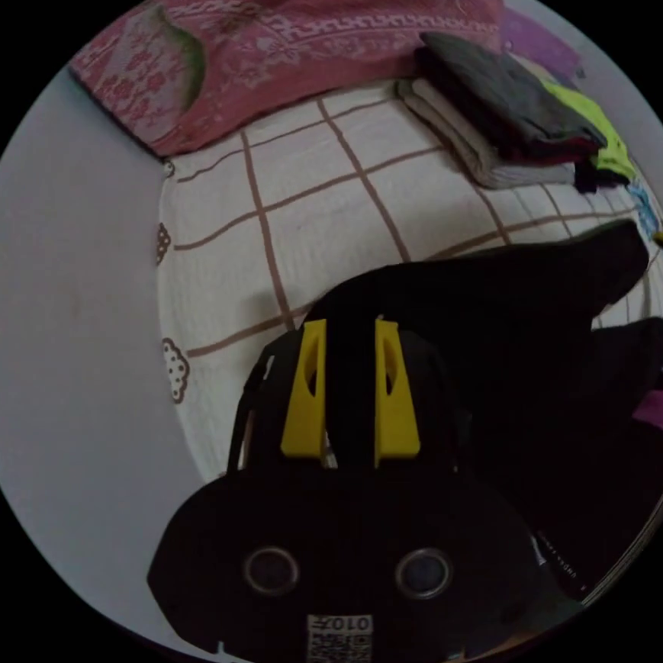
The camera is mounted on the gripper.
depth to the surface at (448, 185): 0.307 meters
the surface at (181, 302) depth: 0.345 meters
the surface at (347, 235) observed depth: 0.332 meters
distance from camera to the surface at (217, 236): 0.371 meters
